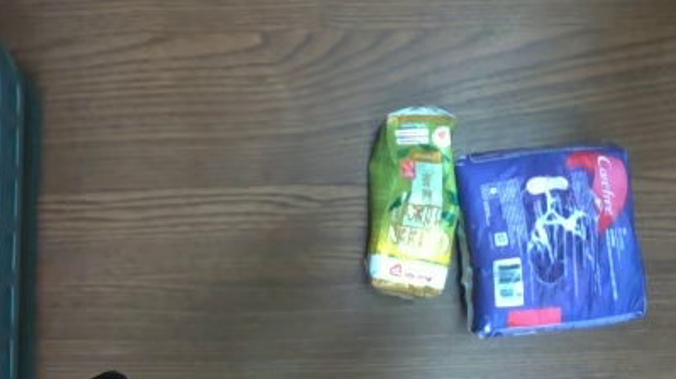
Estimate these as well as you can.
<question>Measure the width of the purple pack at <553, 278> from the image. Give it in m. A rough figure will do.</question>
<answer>0.12 meters</answer>
